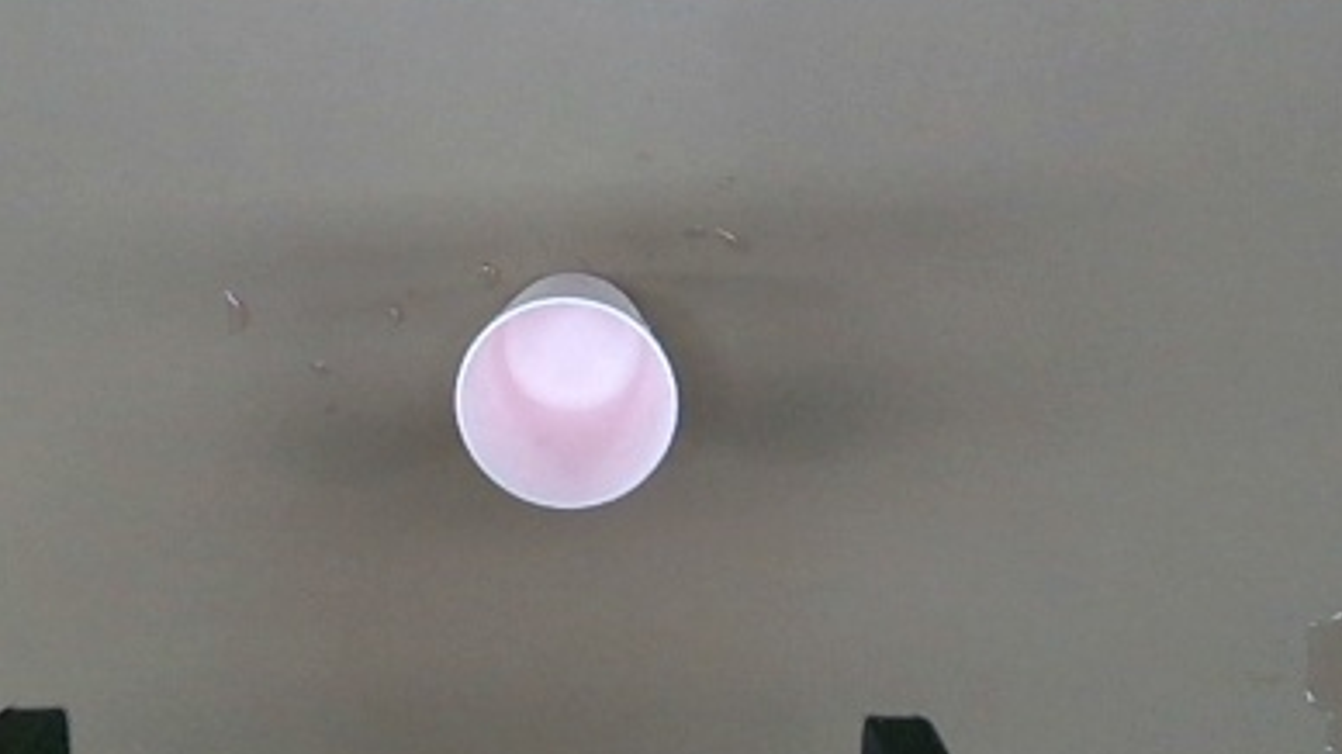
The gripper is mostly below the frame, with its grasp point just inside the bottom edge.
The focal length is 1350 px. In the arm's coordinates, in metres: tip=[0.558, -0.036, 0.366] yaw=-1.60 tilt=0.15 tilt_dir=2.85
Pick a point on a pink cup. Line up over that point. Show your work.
Pink cup: at (565, 389)
Spot straight below the gripper: (567, 177)
Error right in the image ≈ -0.001 m
Error up in the image ≈ -0.086 m
Image right, in the arm's axes = (cos(yaw), sin(yaw)) = (cos(-1.60), sin(-1.60)) = (-0.029, -1.000)
Image up, in the arm's axes = (-sin(yaw), cos(yaw)) = (1.000, -0.029)
Move = error right × image right + error up × image up = -0.001 × (-0.029, -1.000) + (-0.086) × (1.000, -0.029) = (-0.086, 0.003) m
Target = tip + move = (0.558, -0.036) + (-0.086, 0.003) = (0.472, -0.033) m
Length of the move = √((-0.086)² + 0.003²) = 0.086 m
Lined up already (within 0.02 m)? 0.086 ≥ 0.02, so no
